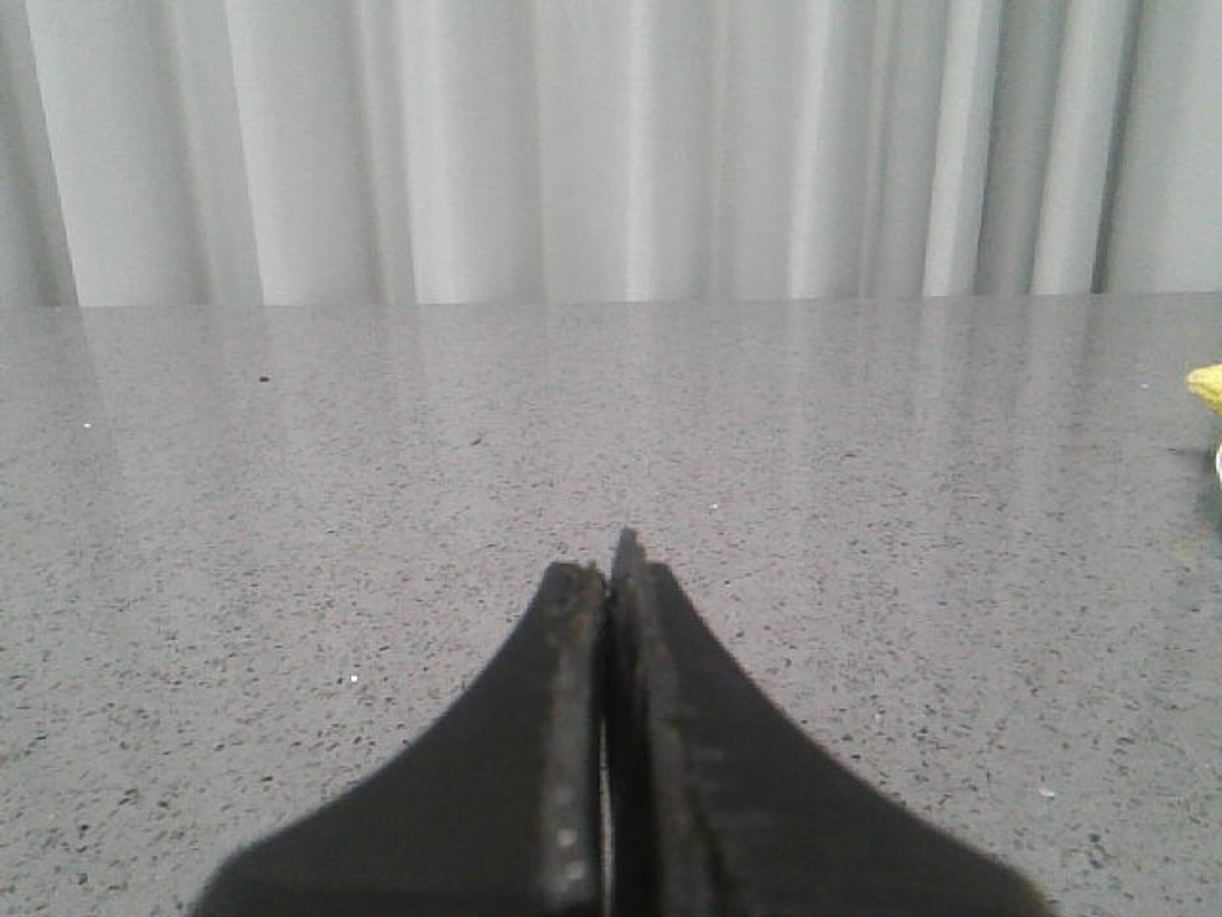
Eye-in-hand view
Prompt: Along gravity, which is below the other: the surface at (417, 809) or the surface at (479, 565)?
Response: the surface at (479, 565)

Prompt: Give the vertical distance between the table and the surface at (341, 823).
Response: 121 mm

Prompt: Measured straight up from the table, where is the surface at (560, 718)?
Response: 116 mm

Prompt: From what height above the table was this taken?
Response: 168 mm

